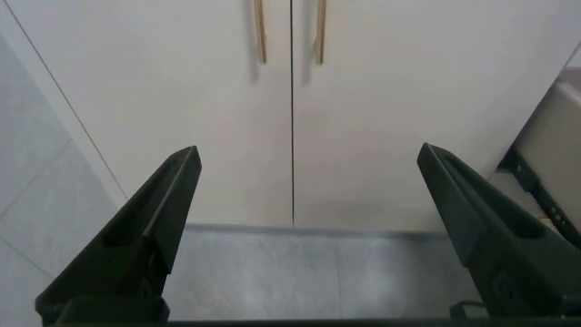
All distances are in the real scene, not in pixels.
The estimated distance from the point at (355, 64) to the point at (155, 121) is 350 mm.
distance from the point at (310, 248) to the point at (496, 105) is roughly 533 mm
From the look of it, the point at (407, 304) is 691 mm from the camera.
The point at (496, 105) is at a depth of 460 mm.
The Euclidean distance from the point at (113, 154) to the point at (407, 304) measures 728 mm.
